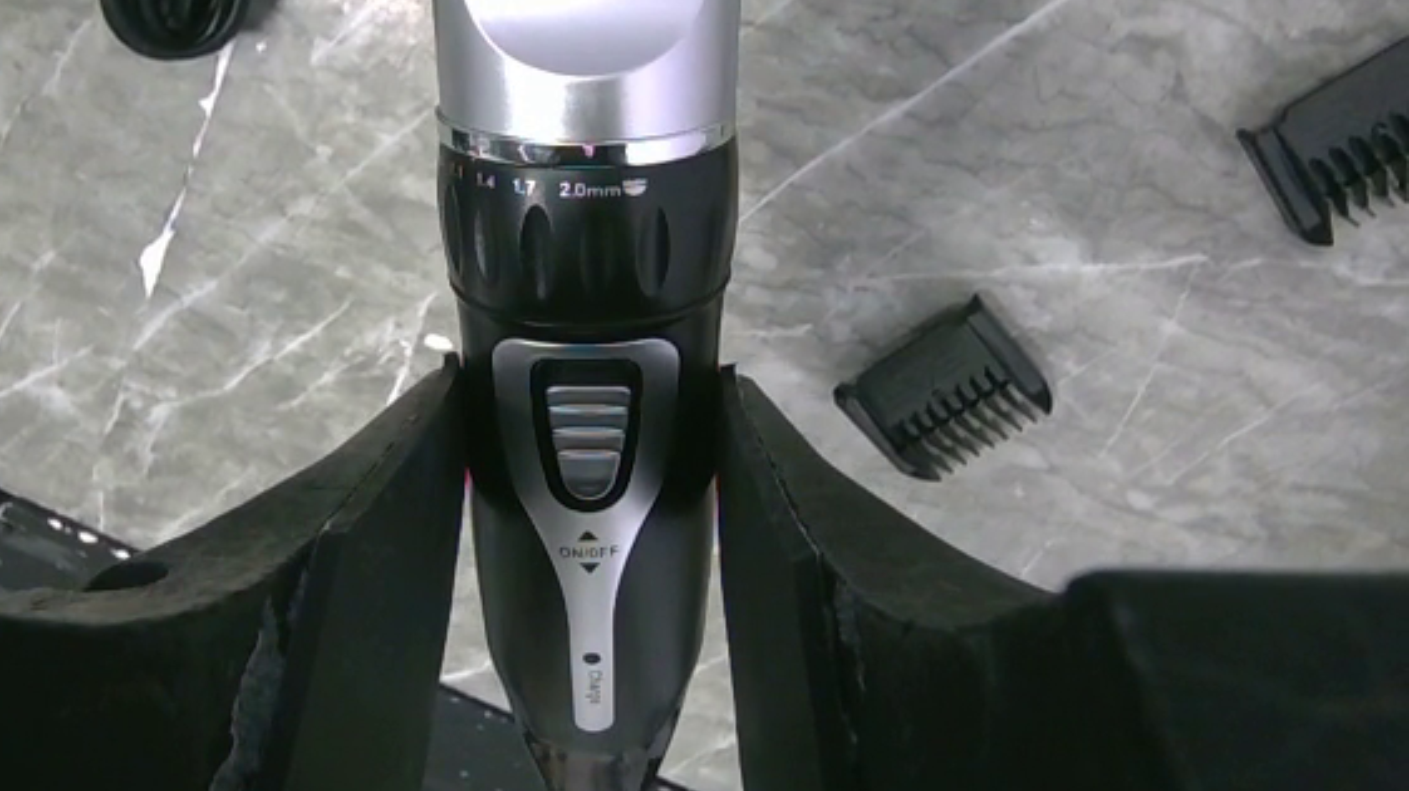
check: width of the comb attachment located at (953,390) < 2.4 cm? Yes or no?
No.

How far does the camera sit from the comb attachment located at (953,390)? Use cm.
27.9 cm.

